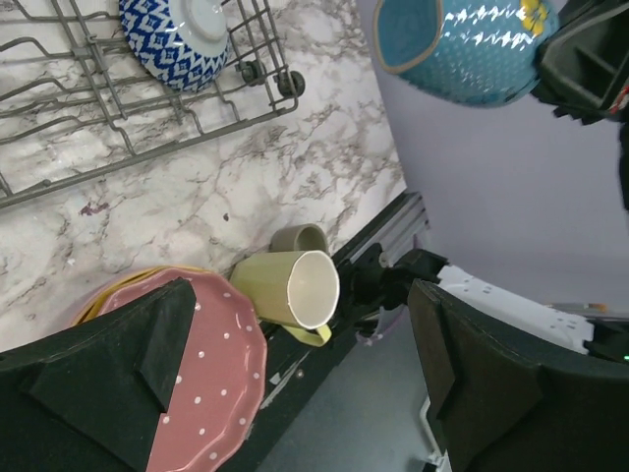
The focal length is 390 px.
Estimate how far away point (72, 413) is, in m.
0.075
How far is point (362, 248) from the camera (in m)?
0.678
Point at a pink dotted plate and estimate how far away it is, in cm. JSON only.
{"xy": [219, 387], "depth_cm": 38.5}
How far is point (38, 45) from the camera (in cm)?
31.8
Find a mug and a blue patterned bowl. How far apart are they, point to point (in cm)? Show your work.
Mug: pixel (305, 236), depth ≈ 50.6 cm
Blue patterned bowl: pixel (178, 38), depth ≈ 36.1 cm
Offset in the image plane ≈ 21.8 cm
Depth offset = 50.6 - 36.1 = 14.5 cm
Straight-line distance = sqrt(offset in the image plane^2 + depth offset^2) = sqrt(21.8^2 + 14.5^2) = 26.2 cm
